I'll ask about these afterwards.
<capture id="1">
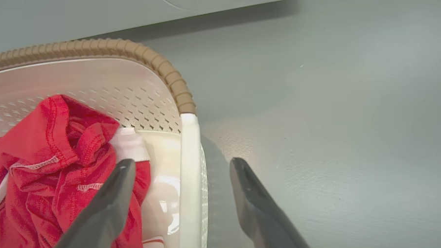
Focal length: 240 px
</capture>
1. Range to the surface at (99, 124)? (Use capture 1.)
Approx. 21.9 cm.
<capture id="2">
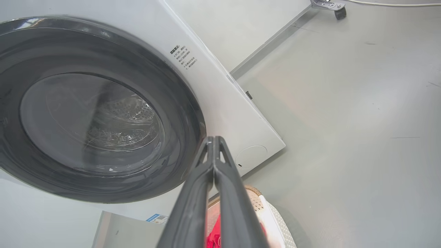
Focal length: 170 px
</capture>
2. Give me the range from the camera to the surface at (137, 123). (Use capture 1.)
Approx. 25.1 cm.
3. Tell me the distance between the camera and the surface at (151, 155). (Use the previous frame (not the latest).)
Approx. 25.6 cm.
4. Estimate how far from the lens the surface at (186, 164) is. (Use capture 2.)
Approx. 44.9 cm.
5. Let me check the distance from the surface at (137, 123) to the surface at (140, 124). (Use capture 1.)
Approx. 0.4 cm.
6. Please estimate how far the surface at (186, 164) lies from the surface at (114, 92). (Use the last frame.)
Approx. 23.5 cm.
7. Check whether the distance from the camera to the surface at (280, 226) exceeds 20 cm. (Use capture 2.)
Yes.
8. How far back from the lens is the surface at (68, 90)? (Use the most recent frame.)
Approx. 33.8 cm.
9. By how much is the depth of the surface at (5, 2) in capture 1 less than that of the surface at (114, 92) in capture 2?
11.7 cm.
